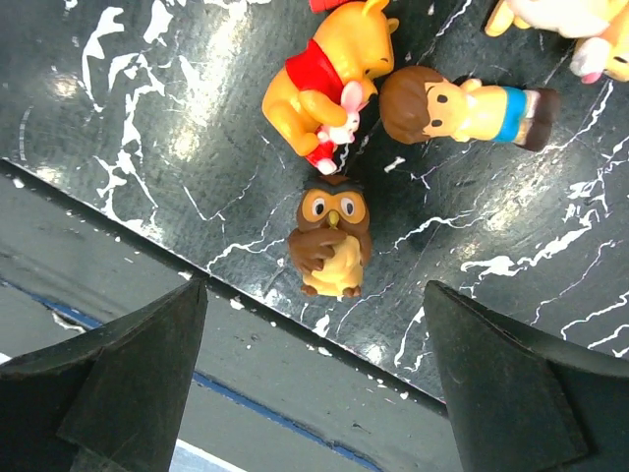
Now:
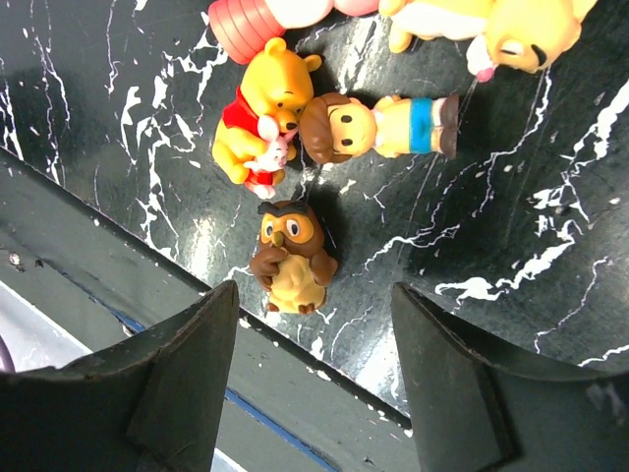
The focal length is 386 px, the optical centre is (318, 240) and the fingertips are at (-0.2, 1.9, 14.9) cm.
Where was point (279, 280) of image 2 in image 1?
[332, 263]
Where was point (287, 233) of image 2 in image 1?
[342, 212]
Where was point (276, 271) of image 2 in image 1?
[330, 254]
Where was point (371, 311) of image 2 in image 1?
[391, 287]
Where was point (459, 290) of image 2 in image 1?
[483, 267]
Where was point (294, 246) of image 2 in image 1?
[348, 226]
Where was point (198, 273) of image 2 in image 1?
[180, 251]
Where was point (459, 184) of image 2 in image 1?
[508, 171]
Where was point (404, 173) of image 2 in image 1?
[458, 156]
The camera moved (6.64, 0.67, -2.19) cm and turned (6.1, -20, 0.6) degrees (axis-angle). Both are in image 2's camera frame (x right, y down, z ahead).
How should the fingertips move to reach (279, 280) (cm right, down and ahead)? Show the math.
Same point in image 1: (332, 263)
Lens distortion: small
Corrected for the turn = (332, 263) rotated by (-6.1, 20, -0.6) degrees = (476, 308)
Parallax in x = 476 - 279 = 197 px
Pixels from centre = 476 - 318 = 158 px
Depth = (focal length · move right - pixels from centre · move ahead) / parallax = (386 · 6.64 - 158 · (-2.19)) / 197 = (2563.04 - (-346.02)) / 197 = 2909.06 / 197 = 14.8 cm
Right of the camera = (x - centre x) · depth / focal length = (279 - 318) · 14.8 / 386 = -1.5 cm
Down from the camera = (y - centre y) · depth / focal length = (280 - 240) · 14.8 / 386 = 1.5 cm
From the fingertips = (right, down, depth) - fingertips = (-1.5, 1.5, 14.8) - (-0.2, 1.9, 14.9) = (-1.3, -0.4, -0.1) cm
Between the fingers? yes
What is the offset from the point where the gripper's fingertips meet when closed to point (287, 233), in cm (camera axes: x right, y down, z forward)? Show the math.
Same point in image 1: (342, 212)
Lens distortion: small
Corrected for the turn = (342, 212) rotated by (-6.1, 20, -0.6) degrees = (486, 252)
Parallax in x = 486 - 287 = 199 px
Pixels from centre = 486 - 318 = 168 px
Depth = (focal length · move right - pixels from centre · move ahead) / parallax = (386 · 6.64 - 168 · (-2.19)) / 199 = (2563.04 - (-367.92)) / 199 = 2930.96 / 199 = 14.7 cm
Right of the camera = (x - centre x) · depth / focal length = (287 - 318) · 14.7 / 386 = -1.2 cm
Down from the camera = (y - centre y) · depth / focal length = (233 - 240) · 14.7 / 386 = -0.3 cm
From the fingertips = (right, down, depth) - fingertips = (-1.2, -0.3, 14.7) - (-0.2, 1.9, 14.9) = (-1.0, -2.2, -0.2) cm
Between the fingers? no
